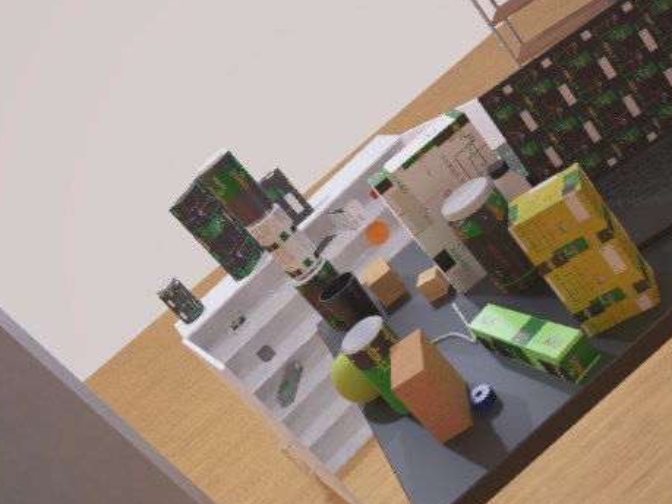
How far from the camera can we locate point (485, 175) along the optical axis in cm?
118.1

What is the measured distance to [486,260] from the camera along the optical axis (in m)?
1.097

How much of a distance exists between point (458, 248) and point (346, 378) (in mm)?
253

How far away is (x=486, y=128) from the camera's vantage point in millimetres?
2398

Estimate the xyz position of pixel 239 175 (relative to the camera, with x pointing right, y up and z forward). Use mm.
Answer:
(-153, 123, 1350)

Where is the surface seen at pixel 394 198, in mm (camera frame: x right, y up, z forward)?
(83, 75, 1169)

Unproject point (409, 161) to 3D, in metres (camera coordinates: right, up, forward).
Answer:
(0.103, 0.126, 1.158)

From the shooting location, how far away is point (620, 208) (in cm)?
108.3

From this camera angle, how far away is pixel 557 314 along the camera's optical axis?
1.017 metres

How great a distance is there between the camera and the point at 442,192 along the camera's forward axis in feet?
3.863

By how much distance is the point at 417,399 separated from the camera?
0.948 metres

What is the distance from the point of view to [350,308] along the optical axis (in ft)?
4.313

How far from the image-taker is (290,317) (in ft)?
9.046
